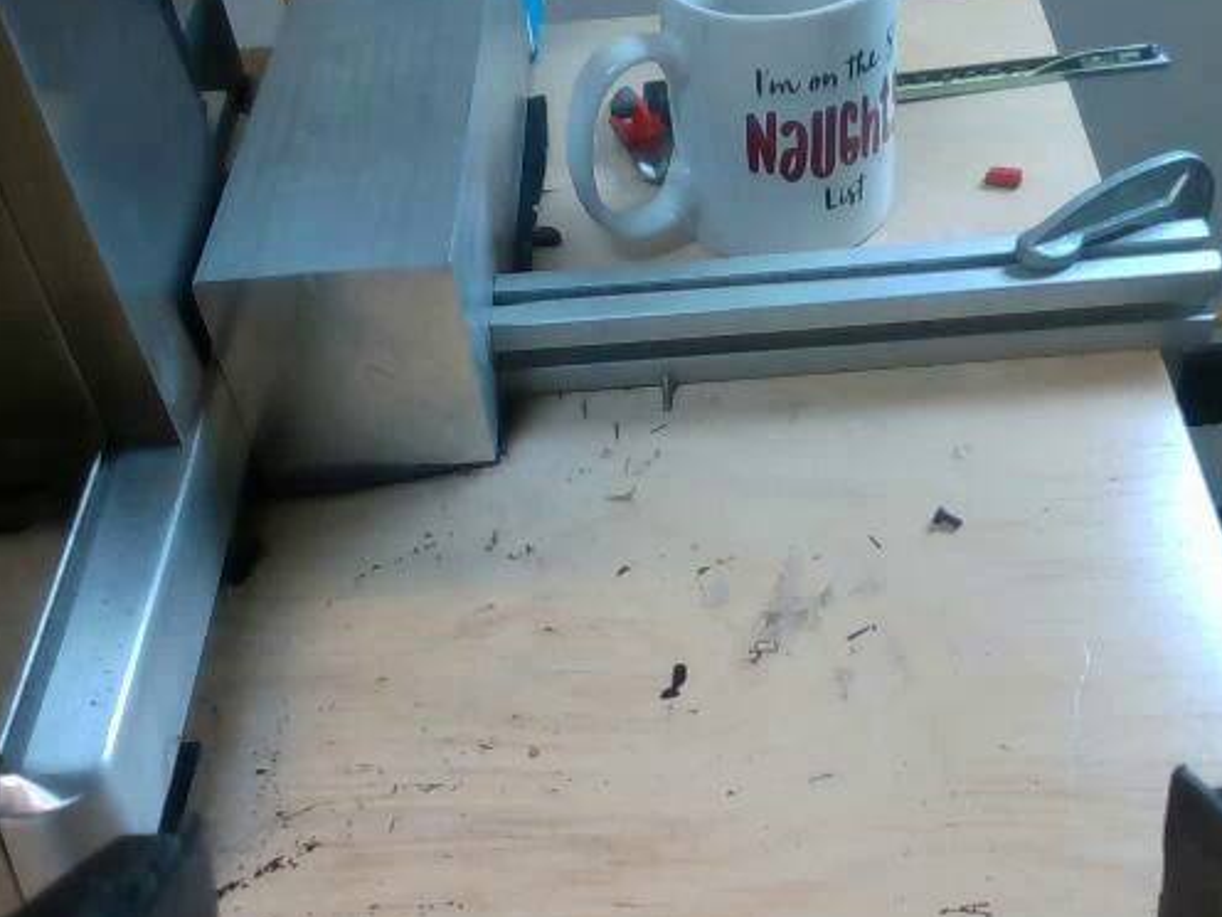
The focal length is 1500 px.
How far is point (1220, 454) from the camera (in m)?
1.568
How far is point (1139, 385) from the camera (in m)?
0.496
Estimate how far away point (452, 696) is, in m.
0.431
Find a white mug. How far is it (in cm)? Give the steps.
Location: (787, 89)
Edge pixels: (572, 110), (890, 110)
Apparent span = 890 − 572 = 318 px
Physical span ≈ 11.2 cm
Depth = focal length × physical span ÷ apparent span = 1500 × 11.2 ÷ 318 = 52.8 cm
